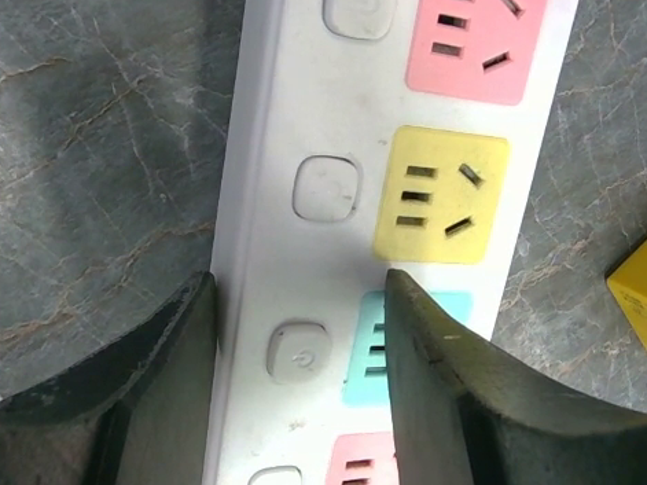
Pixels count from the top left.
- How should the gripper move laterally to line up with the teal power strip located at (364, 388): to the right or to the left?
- right
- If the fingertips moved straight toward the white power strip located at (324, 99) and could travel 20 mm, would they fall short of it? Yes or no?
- yes
